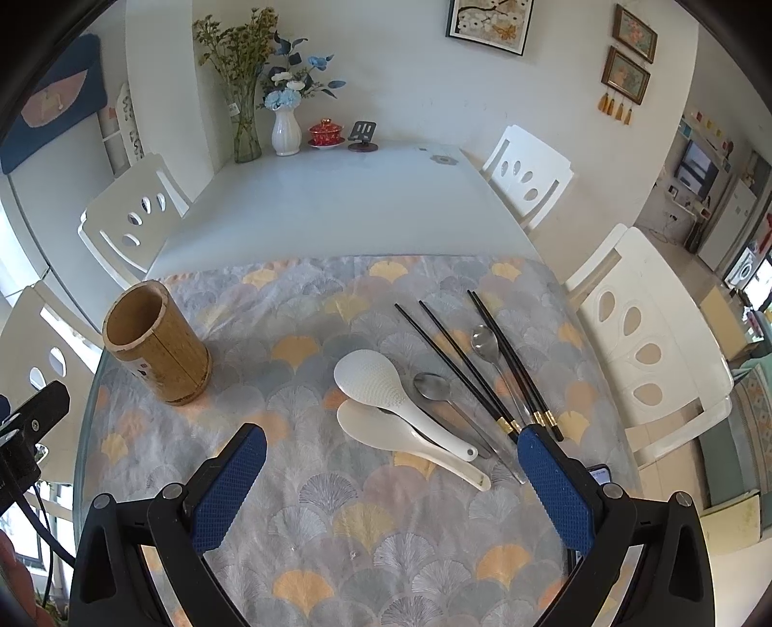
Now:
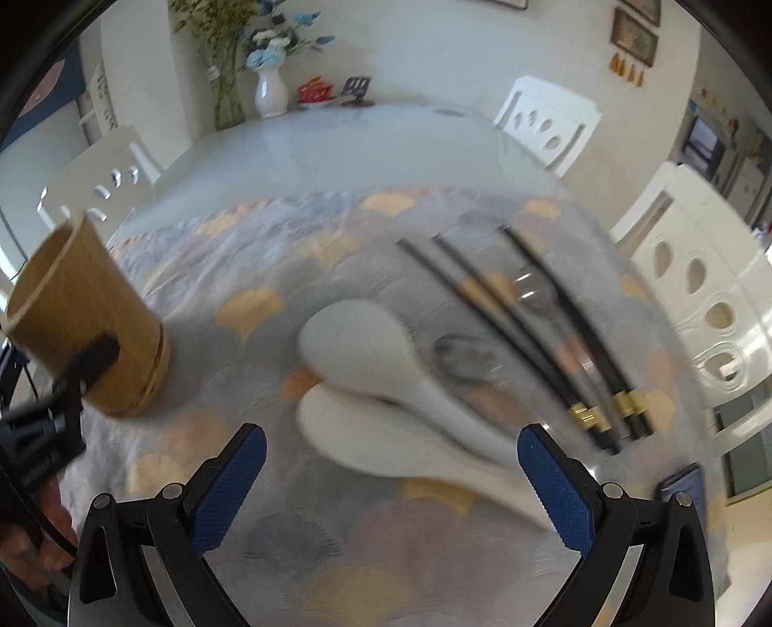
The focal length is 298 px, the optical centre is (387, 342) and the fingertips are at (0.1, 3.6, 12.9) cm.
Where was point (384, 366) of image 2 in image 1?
[383, 391]
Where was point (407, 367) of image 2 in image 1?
[396, 392]
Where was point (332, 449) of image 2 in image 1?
[355, 436]
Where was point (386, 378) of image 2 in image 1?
[383, 398]
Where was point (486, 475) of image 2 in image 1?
[441, 455]
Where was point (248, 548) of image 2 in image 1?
[302, 496]
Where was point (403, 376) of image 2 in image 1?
[393, 397]
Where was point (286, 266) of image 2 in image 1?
[319, 319]
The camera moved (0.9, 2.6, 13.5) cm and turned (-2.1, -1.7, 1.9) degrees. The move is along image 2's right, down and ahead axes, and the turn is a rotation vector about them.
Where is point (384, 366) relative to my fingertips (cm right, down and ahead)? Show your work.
Same point in image 1: (383, 391)
Lens distortion: small
Corrected for the turn = (383, 391) rotated by (2.1, 1.7, -1.9) degrees = (393, 380)
Disparity in y = 380 - 366 = 14 px
Pixels from centre = 380 - 342 = 38 px
Depth = (focal length * move down - pixels from centre * move ahead) / disparity = (298 * 2.6 - 38 * 13.5) / 14 = (774.8 - 513) / 14 = 261.8 / 14 = 18.7 cm
Right of the camera = (x - centre x) * depth / focal length = (384 - 387) * 18.7 / 298 = -0.2 cm
Down from the camera = (y - centre y) * depth / focal length = (366 - 342) * 18.7 / 298 = 1.5 cm
From the fingertips = (right, down, depth) - fingertips = (-0.2, 1.5, 18.7) - (0.1, 3.6, 12.9) = (-0.3, -2.1, 5.8) cm
Between the fingers? no
